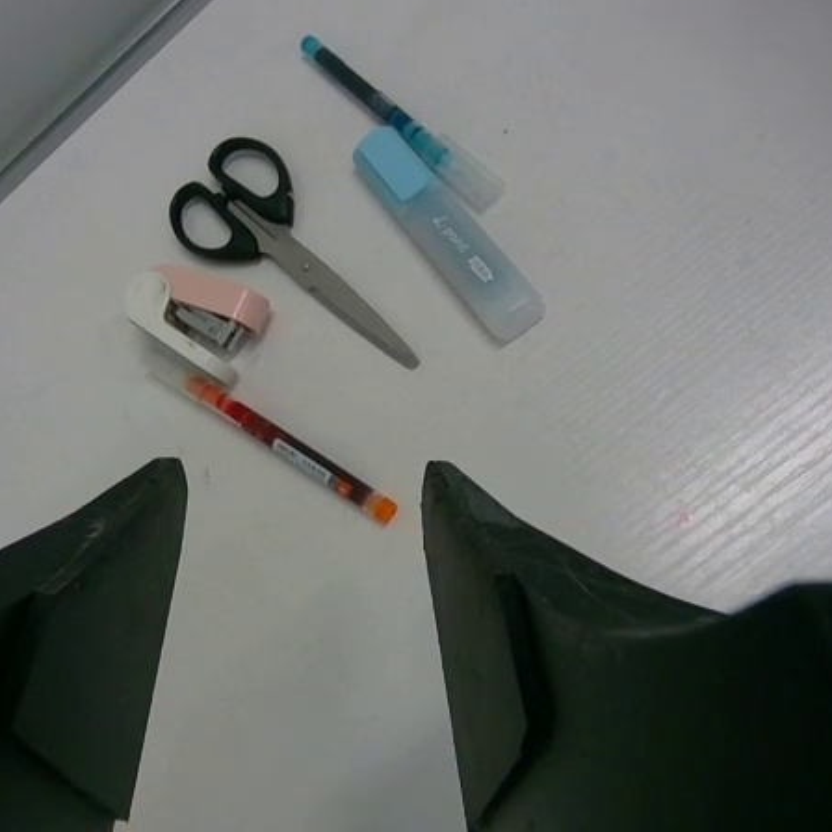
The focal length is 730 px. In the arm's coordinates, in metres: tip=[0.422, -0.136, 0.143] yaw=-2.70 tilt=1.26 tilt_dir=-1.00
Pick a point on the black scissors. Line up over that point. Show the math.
Black scissors: pixel (259, 220)
Spot straight below the gripper: (457, 559)
Error right in the picture: about -0.082 m
Error up in the picture: about 0.161 m
Picture right, in the arm's axes = (cos(yaw), sin(yaw)) = (cos(-2.70), sin(-2.70)) = (-0.904, -0.427)
Picture up, in the arm's axes = (-sin(yaw), cos(yaw)) = (0.427, -0.904)
Move = error right * picture right + error up * picture up = -0.082 * (-0.904, -0.427) + 0.161 * (0.427, -0.904) = (0.143, -0.111) m
Goal = tip + move = (0.422, -0.136) + (0.143, -0.111) = (0.565, -0.247) m
Length of the move = sqrt(0.143^2 + (-0.111)^2) = 0.181 m
Already lined up (within 0.02 m)? 0.181 >= 0.02, so no
